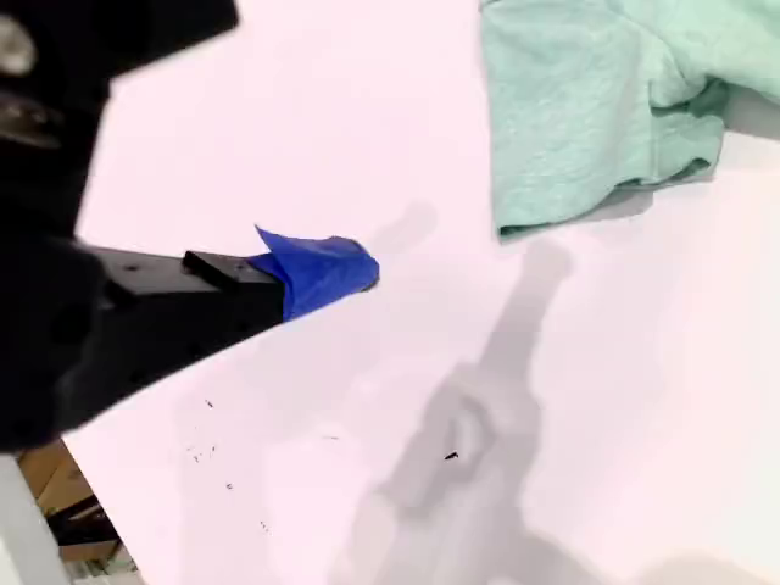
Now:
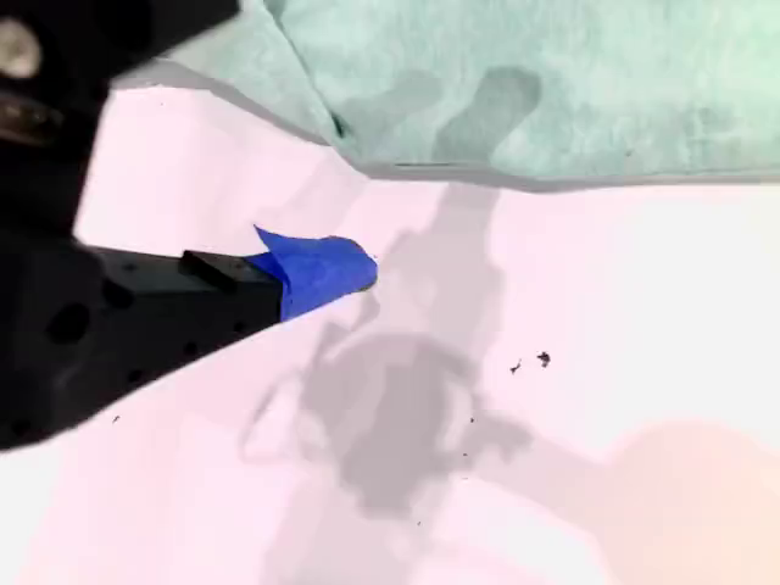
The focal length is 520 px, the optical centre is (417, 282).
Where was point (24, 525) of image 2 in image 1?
[289, 538]
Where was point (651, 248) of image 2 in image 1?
out of view
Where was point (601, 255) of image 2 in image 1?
out of view
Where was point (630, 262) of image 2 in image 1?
out of view
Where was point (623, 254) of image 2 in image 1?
out of view
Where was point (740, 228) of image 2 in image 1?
out of view
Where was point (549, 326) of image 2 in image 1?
out of view
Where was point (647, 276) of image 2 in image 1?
out of view
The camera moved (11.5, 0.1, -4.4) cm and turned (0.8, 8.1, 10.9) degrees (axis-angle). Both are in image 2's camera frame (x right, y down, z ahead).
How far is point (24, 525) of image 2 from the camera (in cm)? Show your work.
Match in image 1: (289, 538)
Lens distortion: too large to triangulate
Depth by eye ≈ 23.2 cm
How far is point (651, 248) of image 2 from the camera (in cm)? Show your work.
Match in image 1: out of view, so can't triangulate
Depth by eye ≈ 11.3 cm
